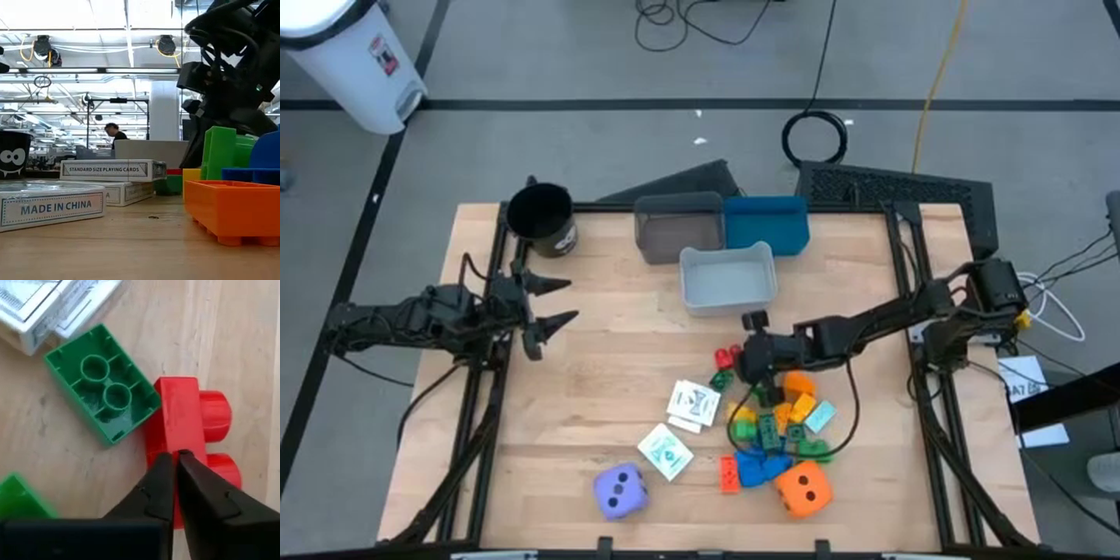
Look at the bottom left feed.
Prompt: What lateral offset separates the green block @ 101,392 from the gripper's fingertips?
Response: 1.1 in to the left, approximately.

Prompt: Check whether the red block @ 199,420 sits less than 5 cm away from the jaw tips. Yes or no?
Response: yes

